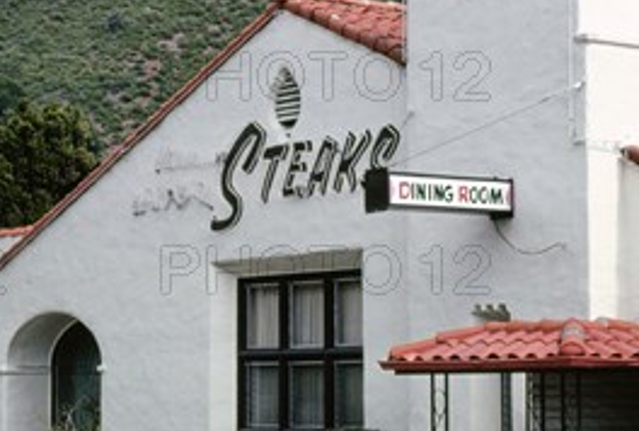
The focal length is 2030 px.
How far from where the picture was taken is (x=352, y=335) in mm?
21510

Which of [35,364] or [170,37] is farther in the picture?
[170,37]

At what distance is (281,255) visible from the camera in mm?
21902

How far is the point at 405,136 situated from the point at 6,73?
46.3m

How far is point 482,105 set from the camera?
1927 cm

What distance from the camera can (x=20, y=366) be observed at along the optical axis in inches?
1036

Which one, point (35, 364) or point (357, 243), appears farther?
point (35, 364)

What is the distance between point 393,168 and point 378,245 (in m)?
0.91

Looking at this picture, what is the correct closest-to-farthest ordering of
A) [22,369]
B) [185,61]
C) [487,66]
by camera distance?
[487,66], [22,369], [185,61]

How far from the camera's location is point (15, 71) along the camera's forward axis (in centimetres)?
6493

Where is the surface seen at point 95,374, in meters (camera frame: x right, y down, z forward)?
(-2.84, 2.01, 25.91)

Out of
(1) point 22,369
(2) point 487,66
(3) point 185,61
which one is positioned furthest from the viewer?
(3) point 185,61

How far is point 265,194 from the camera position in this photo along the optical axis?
22028mm

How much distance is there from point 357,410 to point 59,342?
6.36 m

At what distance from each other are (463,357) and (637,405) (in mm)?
2152

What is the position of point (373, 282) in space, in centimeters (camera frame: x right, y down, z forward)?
(56, 68, 2083)

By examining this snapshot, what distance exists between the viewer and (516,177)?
1890cm

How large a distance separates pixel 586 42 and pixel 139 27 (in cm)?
4700

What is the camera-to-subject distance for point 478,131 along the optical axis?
19300mm

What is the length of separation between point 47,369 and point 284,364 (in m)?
5.26

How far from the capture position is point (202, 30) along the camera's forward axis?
208ft

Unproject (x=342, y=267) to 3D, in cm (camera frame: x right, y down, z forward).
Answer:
(24, 55, 2151)

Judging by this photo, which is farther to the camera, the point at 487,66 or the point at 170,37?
the point at 170,37
